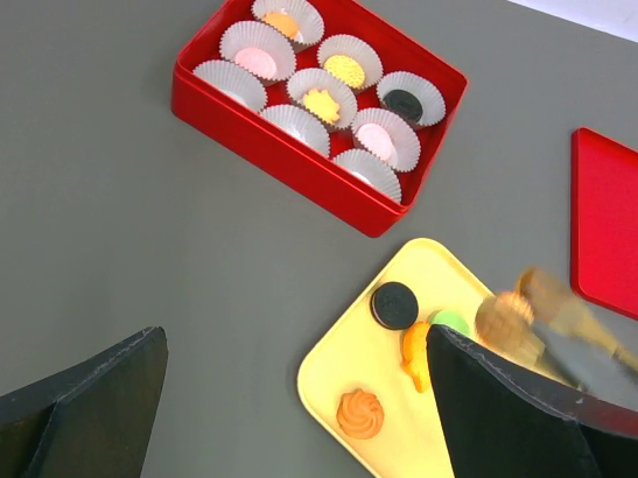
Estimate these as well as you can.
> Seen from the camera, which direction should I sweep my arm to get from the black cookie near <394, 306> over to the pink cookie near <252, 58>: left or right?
left
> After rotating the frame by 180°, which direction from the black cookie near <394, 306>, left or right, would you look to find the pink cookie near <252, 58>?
right
